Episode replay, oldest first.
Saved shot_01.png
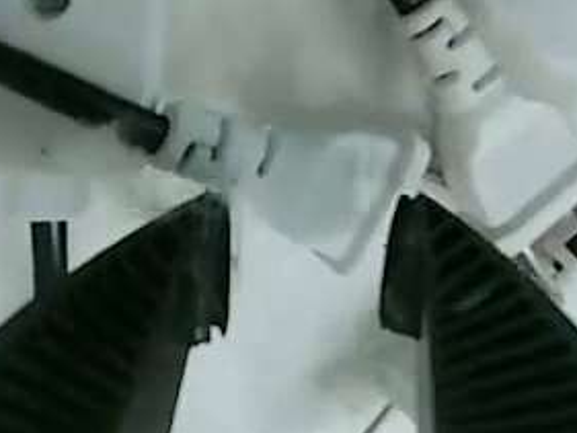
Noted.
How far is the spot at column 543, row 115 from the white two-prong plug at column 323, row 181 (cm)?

3.8 centimeters

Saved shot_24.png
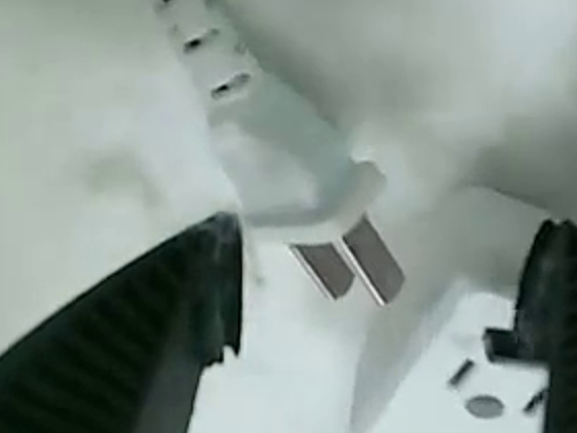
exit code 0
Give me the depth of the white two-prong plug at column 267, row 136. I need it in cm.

13.4 centimeters

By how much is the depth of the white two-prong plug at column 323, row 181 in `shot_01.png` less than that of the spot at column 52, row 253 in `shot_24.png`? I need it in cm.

4.3 centimeters

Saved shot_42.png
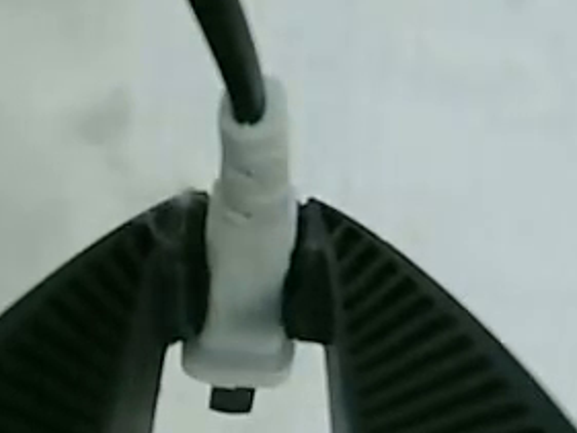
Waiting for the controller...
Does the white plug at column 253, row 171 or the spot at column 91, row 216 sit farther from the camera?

the spot at column 91, row 216

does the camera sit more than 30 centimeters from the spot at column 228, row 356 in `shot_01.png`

no

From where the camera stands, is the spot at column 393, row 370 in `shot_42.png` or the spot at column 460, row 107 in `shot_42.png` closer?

the spot at column 393, row 370 in `shot_42.png`

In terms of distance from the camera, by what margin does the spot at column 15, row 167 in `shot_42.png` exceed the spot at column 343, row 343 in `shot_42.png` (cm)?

9.5 centimeters

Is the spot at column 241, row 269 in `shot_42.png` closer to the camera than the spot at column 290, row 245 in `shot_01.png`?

yes

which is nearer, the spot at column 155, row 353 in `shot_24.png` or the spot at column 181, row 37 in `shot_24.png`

the spot at column 155, row 353 in `shot_24.png`

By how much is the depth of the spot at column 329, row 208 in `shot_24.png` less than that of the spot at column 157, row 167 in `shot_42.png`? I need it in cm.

6.9 centimeters

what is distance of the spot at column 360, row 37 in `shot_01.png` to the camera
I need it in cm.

13.6 centimeters

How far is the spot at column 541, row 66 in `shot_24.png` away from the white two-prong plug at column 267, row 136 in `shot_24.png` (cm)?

4.0 centimeters

